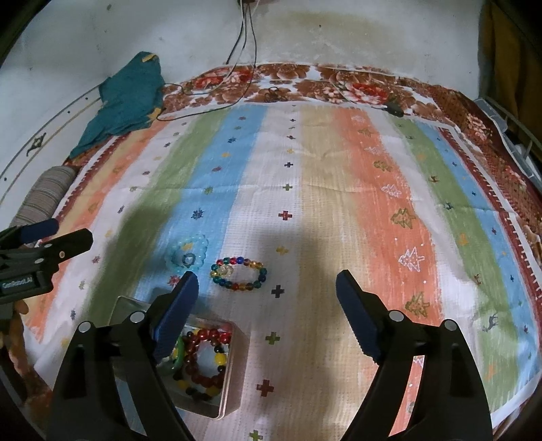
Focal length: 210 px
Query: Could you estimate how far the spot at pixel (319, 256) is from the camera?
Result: Roughly 26.1 centimetres.
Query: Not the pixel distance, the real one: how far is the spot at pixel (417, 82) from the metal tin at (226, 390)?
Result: roughly 115.2 centimetres
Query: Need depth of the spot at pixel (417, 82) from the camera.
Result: Somewhere near 61.1 centimetres.
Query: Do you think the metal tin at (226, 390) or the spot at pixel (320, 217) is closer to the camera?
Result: The closer one is the metal tin at (226, 390).
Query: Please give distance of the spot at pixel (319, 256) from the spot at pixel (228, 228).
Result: ~13.5 centimetres
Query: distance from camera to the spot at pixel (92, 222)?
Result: Close to 33.6 centimetres.
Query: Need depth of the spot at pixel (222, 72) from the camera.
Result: That's 76.6 centimetres.
